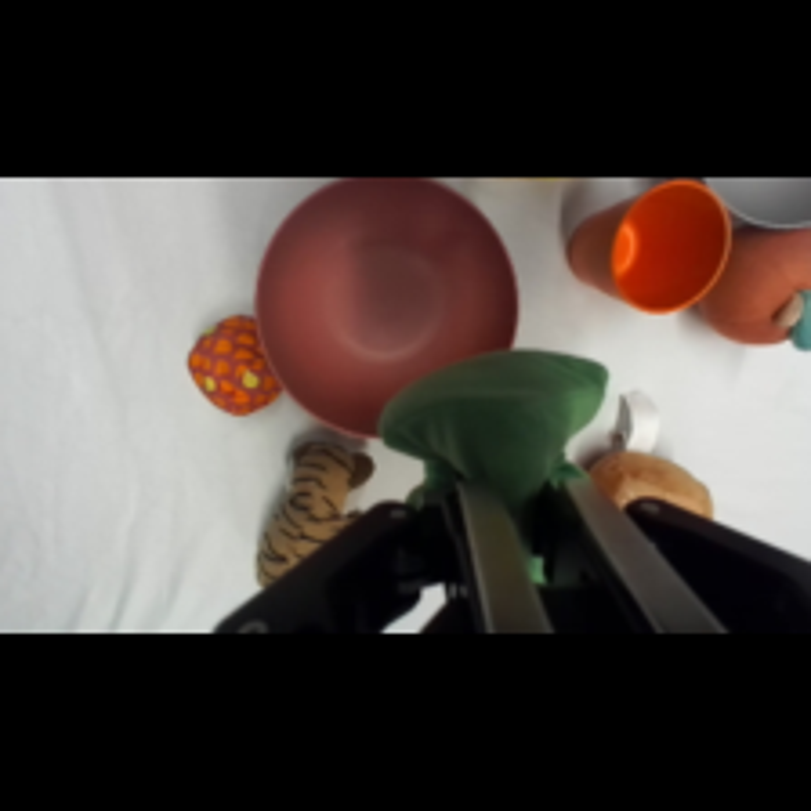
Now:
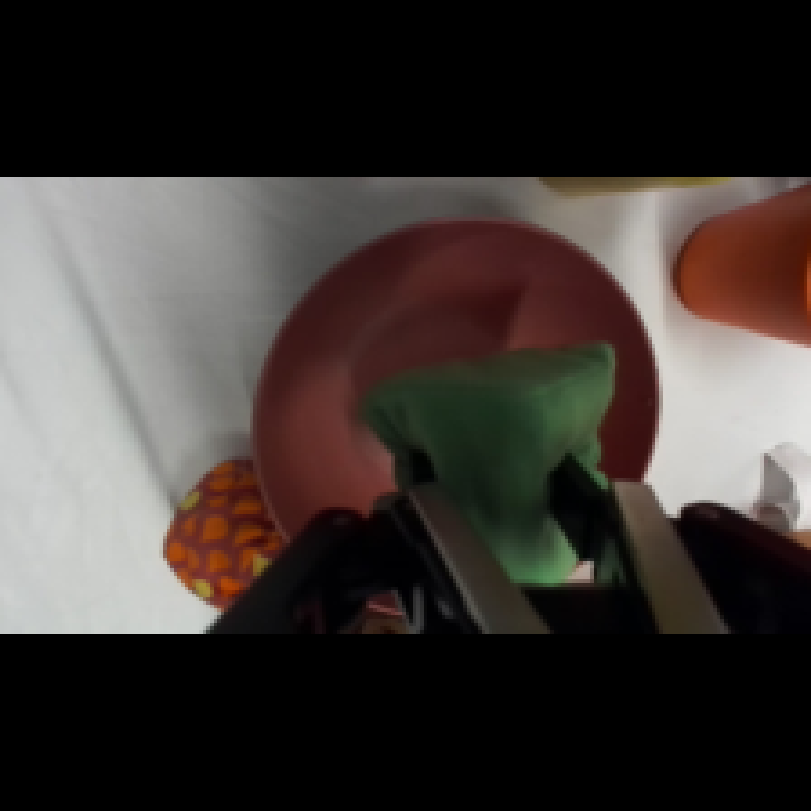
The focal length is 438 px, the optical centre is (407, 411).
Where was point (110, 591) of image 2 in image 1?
[142, 395]
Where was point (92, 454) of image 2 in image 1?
[147, 294]
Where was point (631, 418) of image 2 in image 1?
[504, 330]
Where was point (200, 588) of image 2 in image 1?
[208, 385]
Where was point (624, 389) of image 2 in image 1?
[502, 310]
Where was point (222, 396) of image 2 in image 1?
[240, 272]
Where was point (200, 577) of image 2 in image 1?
[209, 376]
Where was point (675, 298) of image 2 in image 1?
[568, 268]
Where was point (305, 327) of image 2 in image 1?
[300, 226]
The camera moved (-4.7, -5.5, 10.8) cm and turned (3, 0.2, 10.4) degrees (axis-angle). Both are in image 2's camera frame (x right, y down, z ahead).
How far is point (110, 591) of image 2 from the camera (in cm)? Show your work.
Match in image 1: (142, 395)
Lens distortion: small
Corrected for the turn = (142, 395) rotated by (-3, -0.2, -10.4) degrees = (143, 466)
Disparity in y = 466 − 591 = -125 px
Pixels from centre = 466 − 411 = 55 px
Depth = (focal length × move down − pixels from centre × move ahead) ÷ disparity = (438 × (-5.5) − 55 × 10.8) ÷ (-125) = (-2409 − 594) ÷ (-125) = -3003 ÷ (-125) = 24.0 cm
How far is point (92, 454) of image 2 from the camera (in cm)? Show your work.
Match in image 1: (147, 294)
Lens distortion: small
Corrected for the turn = (147, 294) rotated by (-3, -0.2, -10.4) degrees = (133, 366)
Disparity in y = 366 − 454 = -88 px
Pixels from centre = 366 − 411 = -45 px
Depth = (focal length × move down − pixels from centre × move ahead) ÷ disparity = (438 × (-5.5) − (-45) × 10.8) ÷ (-88) = (-2409 − (-486)) ÷ (-88) = -1923 ÷ (-88) = 21.9 cm
